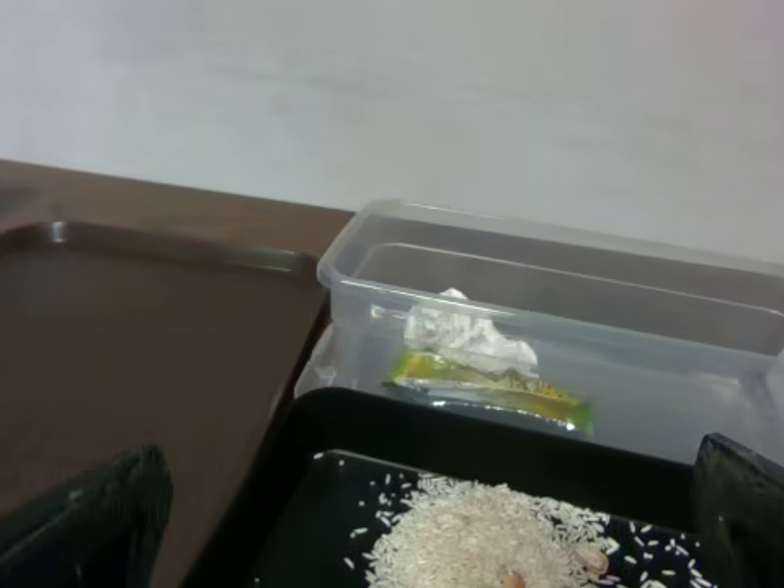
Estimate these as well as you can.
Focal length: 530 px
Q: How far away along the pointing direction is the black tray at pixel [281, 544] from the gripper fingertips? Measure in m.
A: 0.111 metres in the pointing direction.
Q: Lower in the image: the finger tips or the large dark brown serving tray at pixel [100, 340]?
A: The finger tips are lower in the image.
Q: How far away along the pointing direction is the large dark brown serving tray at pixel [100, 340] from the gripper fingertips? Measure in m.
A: 0.255 metres in the pointing direction.
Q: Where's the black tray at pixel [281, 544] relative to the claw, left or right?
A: I'd say left.
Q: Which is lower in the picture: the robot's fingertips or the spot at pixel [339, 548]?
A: In the picture, the spot at pixel [339, 548] appears lower than the robot's fingertips.
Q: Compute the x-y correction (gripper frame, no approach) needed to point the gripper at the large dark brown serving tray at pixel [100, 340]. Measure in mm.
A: It's 231 millimetres to the left and 117 millimetres down in the gripper's frame.
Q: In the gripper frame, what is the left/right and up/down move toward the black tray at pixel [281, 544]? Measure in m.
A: The alignment correction needed for the black tray at pixel [281, 544] in the gripper's frame is 0.068 metres to the left and 0.149 metres down.
